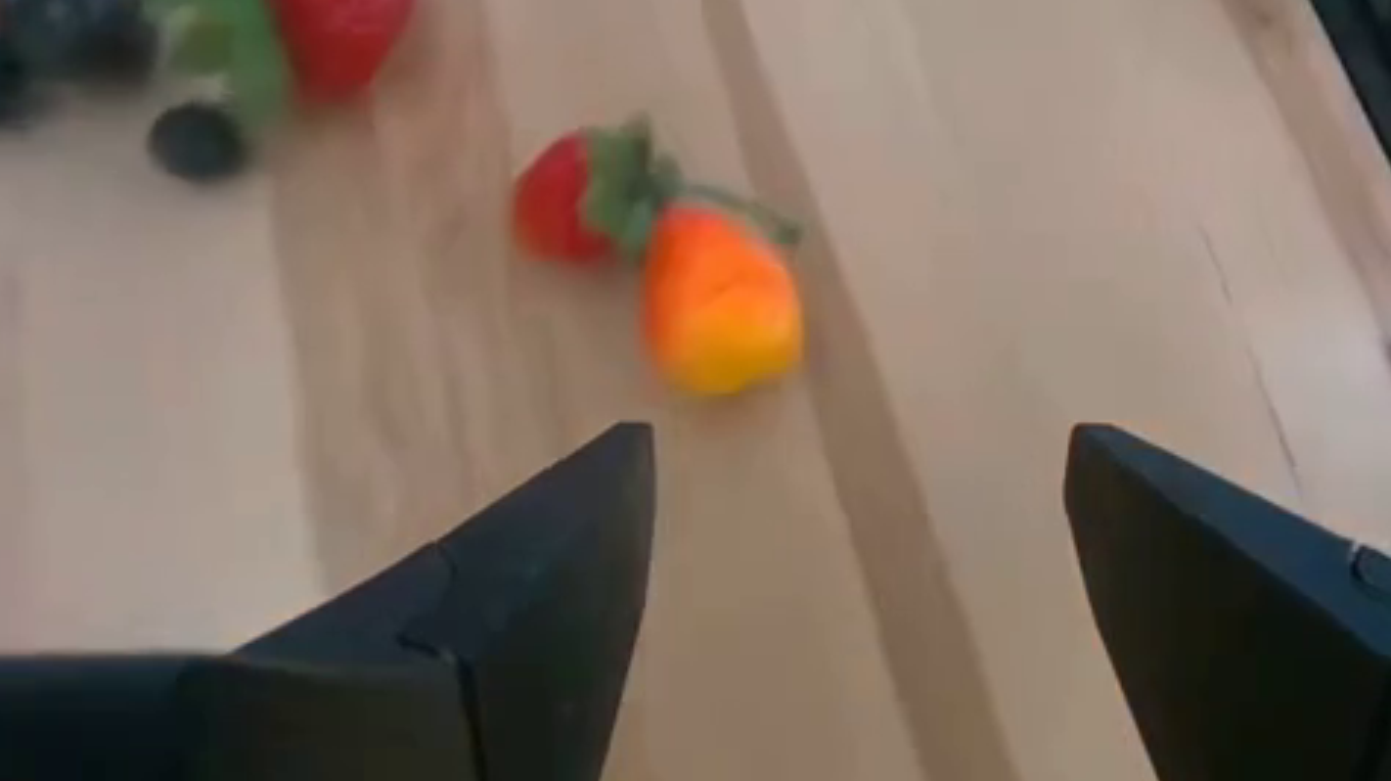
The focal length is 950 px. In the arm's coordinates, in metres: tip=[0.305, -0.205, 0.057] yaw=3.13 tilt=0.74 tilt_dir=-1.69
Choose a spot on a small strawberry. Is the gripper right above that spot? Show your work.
Small strawberry: at (559, 198)
Where the gripper would land: (814, 543)
Error right in the picture ≈ -0.049 m
Error up in the picture ≈ 0.058 m
Picture right, in the arm's axes = (cos(yaw), sin(yaw)) = (cos(3.13), sin(3.13)) = (-1.000, 0.012)
Picture up, in the arm's axes = (-sin(yaw), cos(yaw)) = (-0.012, -1.000)
Move = error right · picture right + error up · picture up = -0.049 · (-1.000, 0.012) + 0.058 · (-0.012, -1.000) = (0.048, -0.059) m
Target = tip + move = (0.305, -0.205) + (0.048, -0.059) = (0.353, -0.264) m
Distance to move = √(0.048² + (-0.059)²) = 0.076 m
Lined up (within 0.02 m)? 0.076 ≥ 0.02, so no
